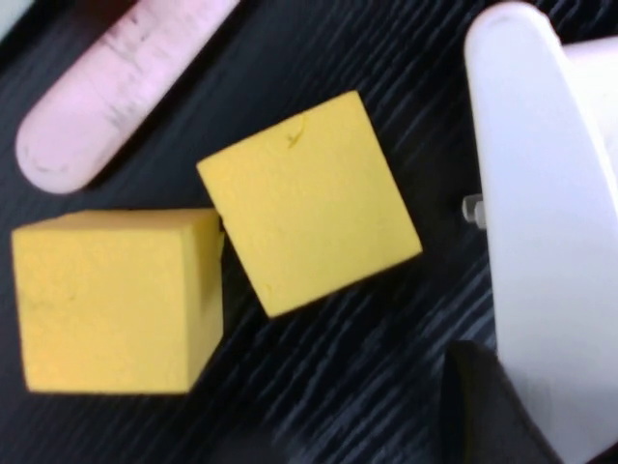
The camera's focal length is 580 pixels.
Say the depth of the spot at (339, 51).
It's about 14.8 centimeters away.
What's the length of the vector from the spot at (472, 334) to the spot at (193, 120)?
I'd say 9.3 centimeters.
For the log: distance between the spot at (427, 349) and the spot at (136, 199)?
It's about 8.7 centimeters.
